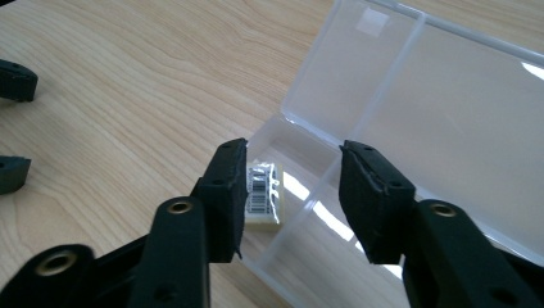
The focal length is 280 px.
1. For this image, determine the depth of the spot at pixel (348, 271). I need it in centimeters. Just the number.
12.9
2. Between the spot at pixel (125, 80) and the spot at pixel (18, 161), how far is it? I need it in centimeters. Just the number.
8.4
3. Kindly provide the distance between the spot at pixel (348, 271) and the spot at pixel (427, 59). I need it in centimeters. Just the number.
10.6
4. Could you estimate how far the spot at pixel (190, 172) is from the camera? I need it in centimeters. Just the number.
15.8
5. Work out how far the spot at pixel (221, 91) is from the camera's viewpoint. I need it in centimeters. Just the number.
19.3
